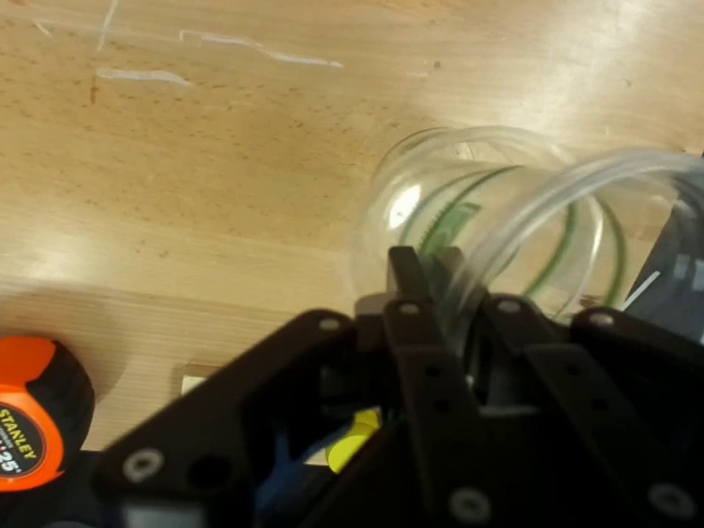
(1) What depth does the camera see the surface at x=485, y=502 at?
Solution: 0.067 m
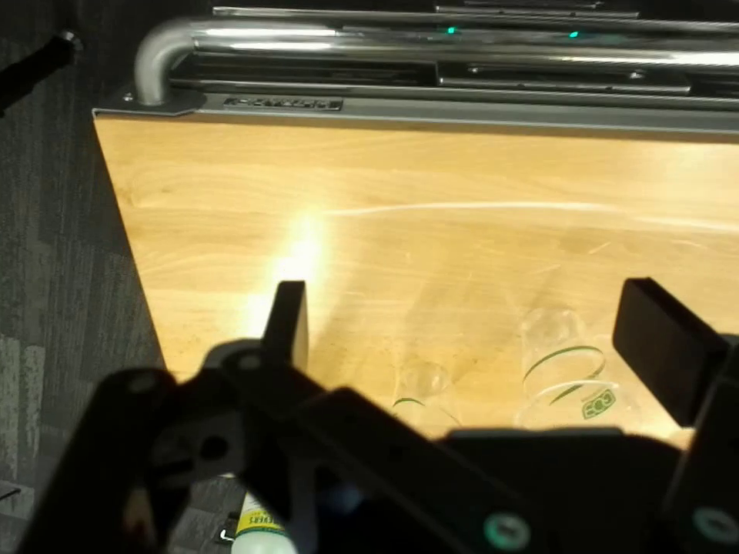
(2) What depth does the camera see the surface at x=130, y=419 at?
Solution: 0.094 m
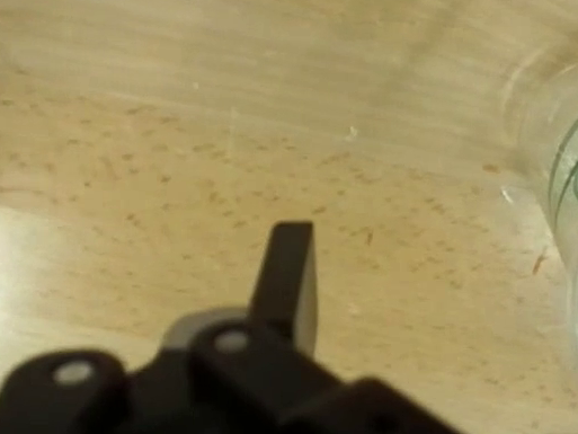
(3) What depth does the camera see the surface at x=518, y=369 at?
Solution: 0.306 m
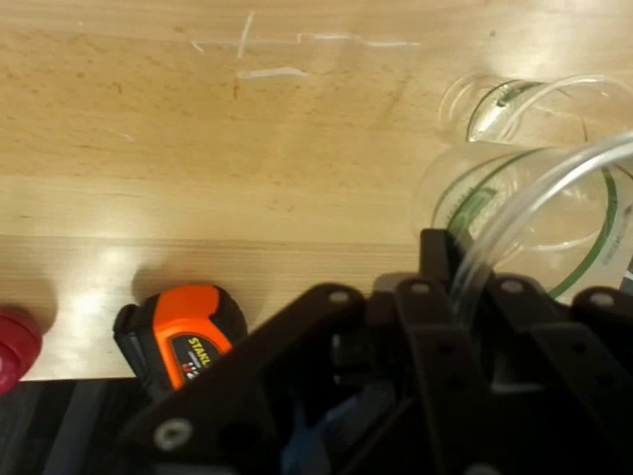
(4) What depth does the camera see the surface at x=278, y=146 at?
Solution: 0.346 m
